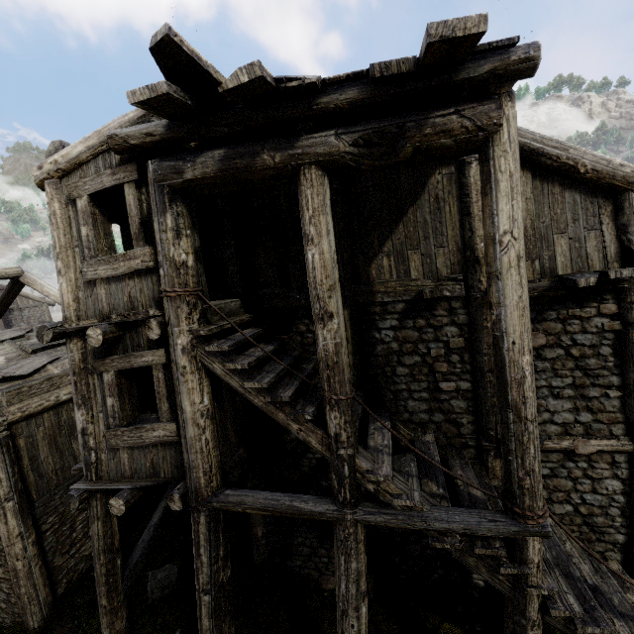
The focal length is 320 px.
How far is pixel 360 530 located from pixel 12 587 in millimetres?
8970

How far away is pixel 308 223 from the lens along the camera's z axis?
4.12 meters

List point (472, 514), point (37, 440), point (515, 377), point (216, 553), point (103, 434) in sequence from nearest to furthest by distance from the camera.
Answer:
point (515, 377), point (472, 514), point (216, 553), point (103, 434), point (37, 440)

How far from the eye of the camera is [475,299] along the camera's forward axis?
5789 millimetres

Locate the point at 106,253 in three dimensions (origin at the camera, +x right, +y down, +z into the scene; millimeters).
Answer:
(-3515, -1067, 5293)

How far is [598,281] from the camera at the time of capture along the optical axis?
5336 mm

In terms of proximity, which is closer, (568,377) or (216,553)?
(216,553)

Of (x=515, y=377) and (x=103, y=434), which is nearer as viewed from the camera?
(x=515, y=377)

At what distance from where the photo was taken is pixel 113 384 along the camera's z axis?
531cm

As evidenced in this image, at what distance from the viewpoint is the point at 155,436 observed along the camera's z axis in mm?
5238

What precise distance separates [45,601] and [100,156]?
10.1 metres

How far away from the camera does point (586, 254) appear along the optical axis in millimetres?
5438

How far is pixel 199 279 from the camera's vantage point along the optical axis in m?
5.13

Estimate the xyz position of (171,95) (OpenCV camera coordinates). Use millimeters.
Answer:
(-1548, -2361, 3381)

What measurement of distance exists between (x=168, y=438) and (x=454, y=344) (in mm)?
5289

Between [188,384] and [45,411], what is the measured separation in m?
6.44

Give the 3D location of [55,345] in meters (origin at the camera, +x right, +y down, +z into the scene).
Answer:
(-7.96, 0.86, 9.67)

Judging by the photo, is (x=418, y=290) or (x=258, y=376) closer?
(x=258, y=376)

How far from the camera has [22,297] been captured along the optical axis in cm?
2950

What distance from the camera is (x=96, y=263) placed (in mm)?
5102

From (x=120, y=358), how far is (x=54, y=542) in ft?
22.6

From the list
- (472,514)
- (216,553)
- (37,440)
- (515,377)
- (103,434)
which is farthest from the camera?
(37,440)

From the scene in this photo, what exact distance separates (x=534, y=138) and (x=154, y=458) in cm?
831
